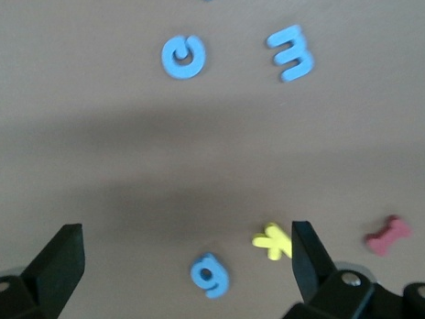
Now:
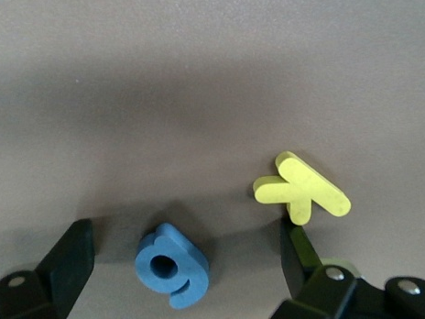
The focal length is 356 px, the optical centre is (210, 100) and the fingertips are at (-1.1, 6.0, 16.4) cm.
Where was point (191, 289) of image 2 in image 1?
[218, 288]
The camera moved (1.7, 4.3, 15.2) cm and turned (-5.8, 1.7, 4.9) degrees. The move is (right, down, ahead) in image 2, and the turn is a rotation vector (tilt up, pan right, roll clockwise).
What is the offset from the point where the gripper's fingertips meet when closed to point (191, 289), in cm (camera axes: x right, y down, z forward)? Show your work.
Match in image 1: (218, 288)
Lens distortion: small
Corrected for the turn = (218, 288) rotated by (5.8, -1.7, -4.9) degrees = (221, 243)
Shift in y = 243 - 289 = -46 px
Pixels from centre = 243 - 100 = 143 px
Depth = (focal length * move down - pixels from centre * move ahead) / shift = (356 * 4.3 - 143 * 15.2) / (-46) = (1530.8 - 2173.6) / (-46) = -642.8 / (-46) = 14.0 cm
Right of the camera = (x - centre x) * depth / focal length = (191 - 210) * 14.0 / 356 = -0.7 cm
Down from the camera = (y - centre y) * depth / focal length = (289 - 100) * 14.0 / 356 = 7.4 cm
Offset = (right, down, depth) - fingertips = (-0.7, 7.4, 14.0) - (-1.1, 6.0, 16.4) = (0.4, 1.4, -2.4) cm
Is that point where the fingertips would close? maybe
